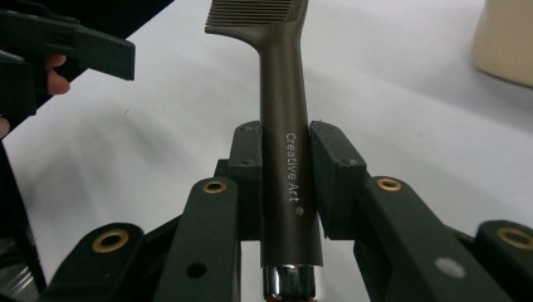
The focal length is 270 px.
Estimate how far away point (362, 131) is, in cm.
18.6
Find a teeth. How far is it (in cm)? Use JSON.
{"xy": [243, 13], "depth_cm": 12.8}
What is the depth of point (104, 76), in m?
0.357
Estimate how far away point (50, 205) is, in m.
0.250
